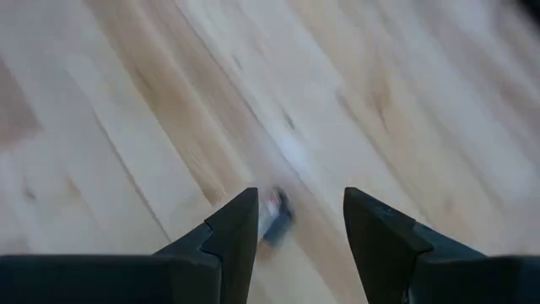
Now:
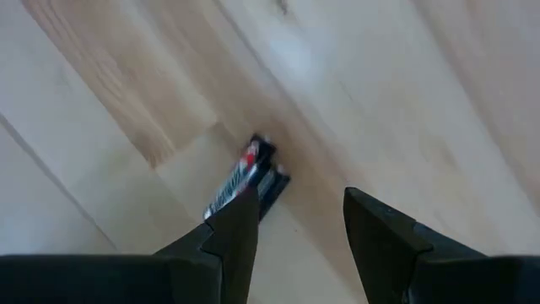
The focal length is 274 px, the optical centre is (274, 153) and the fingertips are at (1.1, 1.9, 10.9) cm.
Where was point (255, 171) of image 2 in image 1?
[277, 213]
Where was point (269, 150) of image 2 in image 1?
[284, 199]
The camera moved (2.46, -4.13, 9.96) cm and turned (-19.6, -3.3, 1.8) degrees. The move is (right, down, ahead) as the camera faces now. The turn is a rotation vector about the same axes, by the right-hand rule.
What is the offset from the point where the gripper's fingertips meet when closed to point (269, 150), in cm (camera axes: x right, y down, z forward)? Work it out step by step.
In image 1: (284, 199)
Lens distortion: small
Corrected for the turn = (284, 199) rotated by (19.6, 3.3, -1.8) degrees = (300, 104)
Shift in y = 104 − 150 = -46 px
Pixels from centre = 104 − 153 = -49 px
Depth = (focal length × move down − pixels from centre × move ahead) ÷ shift = (274 × (-4.13) − (-49) × 9.96) ÷ (-46) = (-1131.62 − (-488.04)) ÷ (-46) = -643.58 ÷ (-46) = 14.0 cm
Right of the camera = (x − centre x) × depth ÷ focal length = (269 − 274) × 14.0 ÷ 274 = -0.3 cm
Down from the camera = (y − centre y) × depth ÷ focal length = (150 − 153) × 14.0 ÷ 274 = -0.2 cm
From the fingertips = (right, down, depth) − fingertips = (-0.3, -0.2, 14.0) − (1.1, 1.9, 10.9) = (-1.4, -2.1, 3.1) cm
Is that point where the fingertips would close? no
